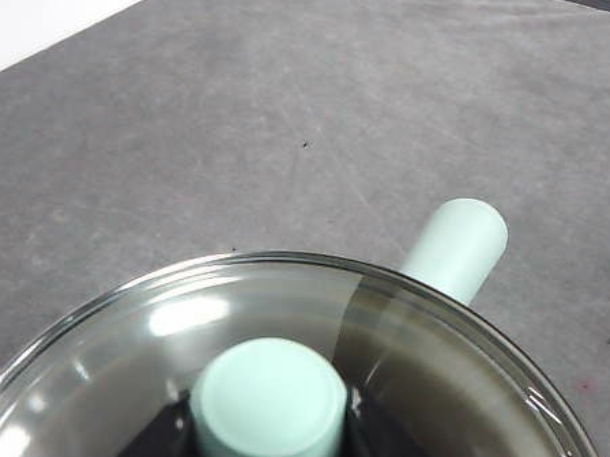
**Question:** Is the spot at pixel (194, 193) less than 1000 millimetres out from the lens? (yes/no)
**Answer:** Yes

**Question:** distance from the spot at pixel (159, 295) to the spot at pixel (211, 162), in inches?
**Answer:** Roughly 11.8 inches

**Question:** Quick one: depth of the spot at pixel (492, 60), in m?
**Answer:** Roughly 0.596 metres

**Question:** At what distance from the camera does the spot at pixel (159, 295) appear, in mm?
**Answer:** Roughly 183 millimetres

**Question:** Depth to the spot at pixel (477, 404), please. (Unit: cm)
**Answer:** Roughly 17.2 centimetres

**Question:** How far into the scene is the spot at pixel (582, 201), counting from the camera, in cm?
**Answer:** Roughly 45.0 centimetres

